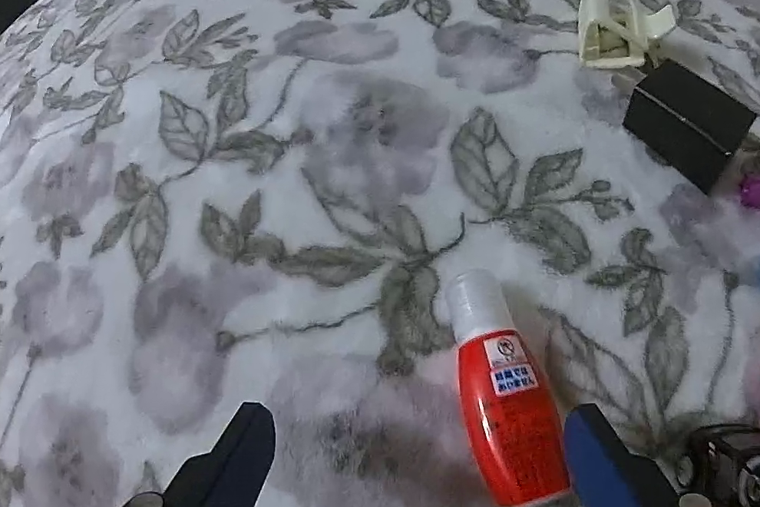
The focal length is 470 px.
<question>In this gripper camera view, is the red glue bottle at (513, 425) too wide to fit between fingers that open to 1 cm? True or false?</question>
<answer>True</answer>
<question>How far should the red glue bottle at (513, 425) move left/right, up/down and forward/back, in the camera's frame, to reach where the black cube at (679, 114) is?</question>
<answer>8.0 cm to the right, 10.9 cm up and 3.6 cm forward</answer>
